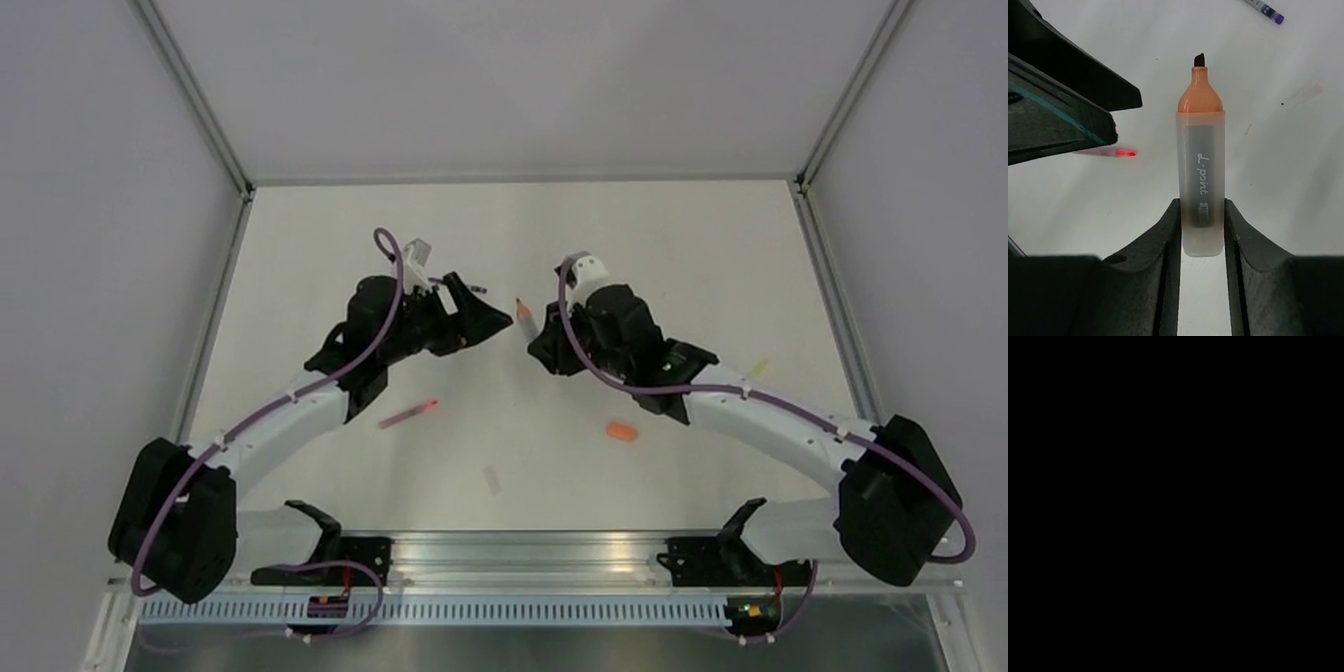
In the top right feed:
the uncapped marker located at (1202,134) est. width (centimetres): 2.3
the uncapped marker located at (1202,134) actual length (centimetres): 10.4
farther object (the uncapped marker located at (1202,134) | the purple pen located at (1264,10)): purple pen
